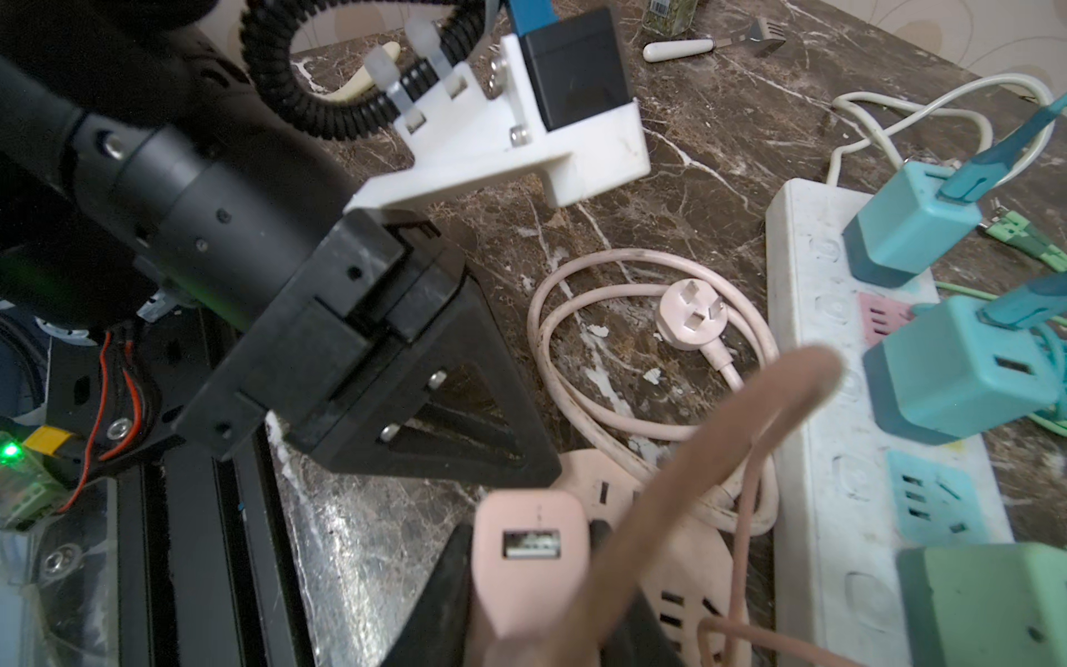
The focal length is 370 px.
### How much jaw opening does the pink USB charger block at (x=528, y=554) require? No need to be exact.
~0.02 meters

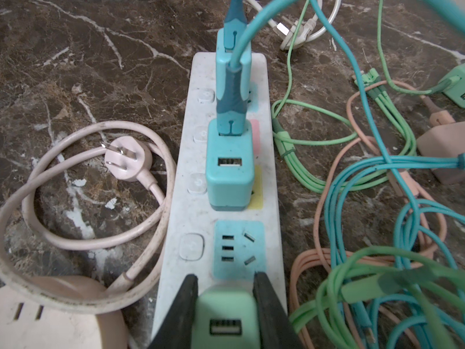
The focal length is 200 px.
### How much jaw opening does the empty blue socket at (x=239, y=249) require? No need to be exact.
~0.03 meters

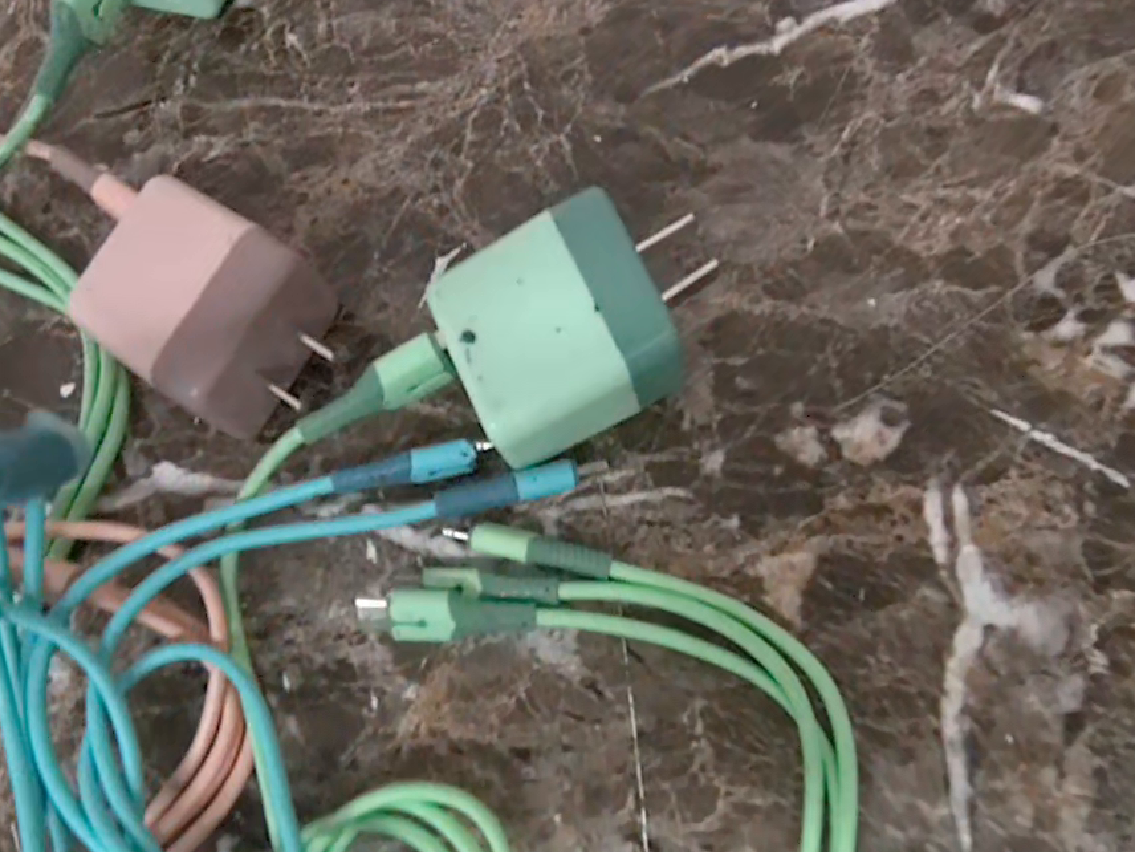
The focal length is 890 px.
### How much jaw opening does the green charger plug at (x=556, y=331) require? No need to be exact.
~0.04 meters

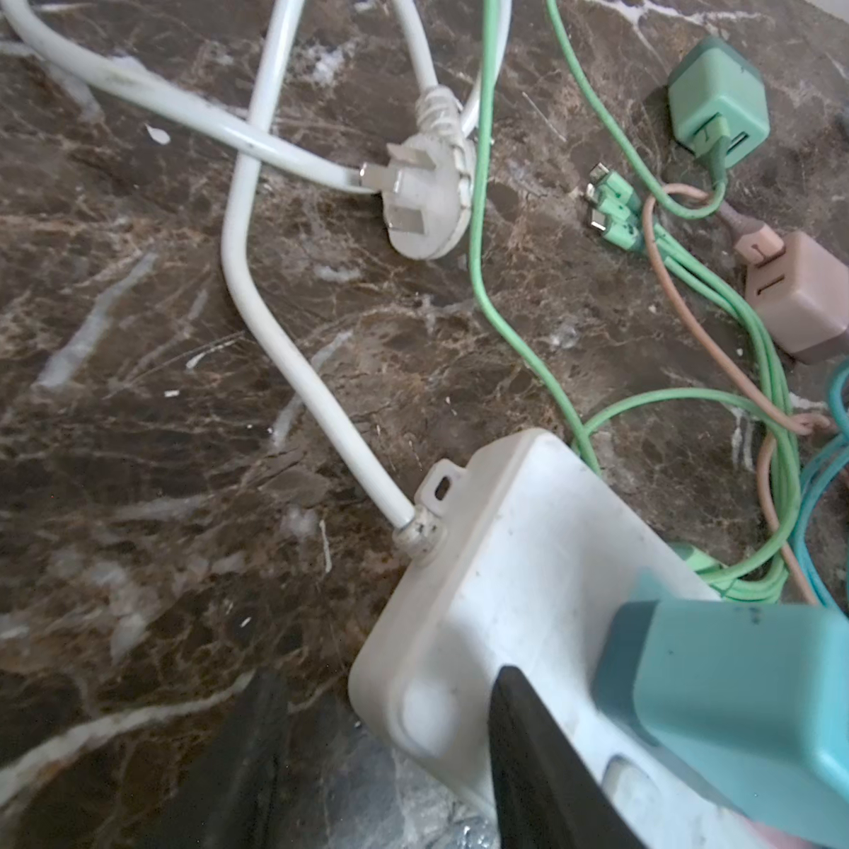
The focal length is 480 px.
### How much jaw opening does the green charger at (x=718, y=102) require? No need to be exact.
~0.06 meters

